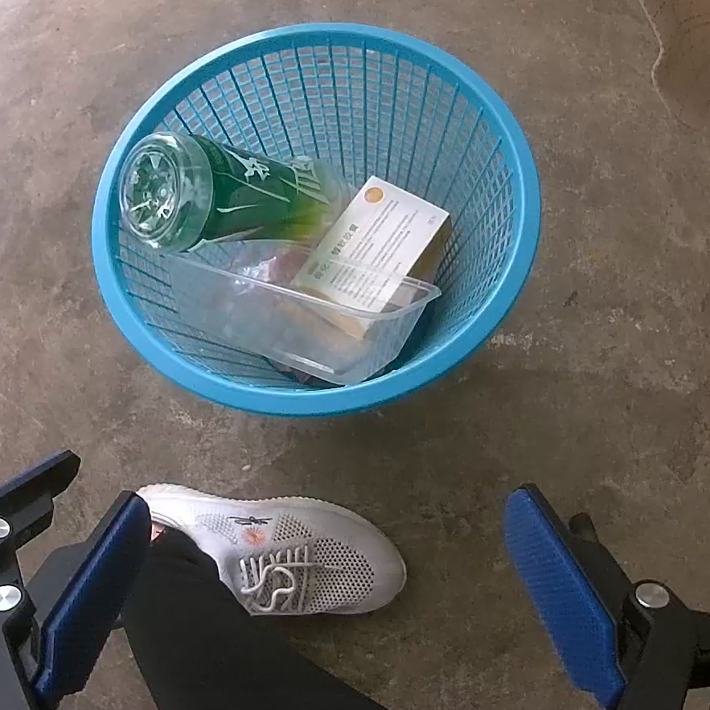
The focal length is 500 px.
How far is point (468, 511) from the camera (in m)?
0.408
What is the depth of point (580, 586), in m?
0.077
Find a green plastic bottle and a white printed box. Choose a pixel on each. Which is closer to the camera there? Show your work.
Green plastic bottle: at (242, 197), depth ≈ 25.9 cm
White printed box: at (375, 245), depth ≈ 33.5 cm
Compare the depths: 25.9 < 33.5
Answer: green plastic bottle
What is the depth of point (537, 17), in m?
0.490
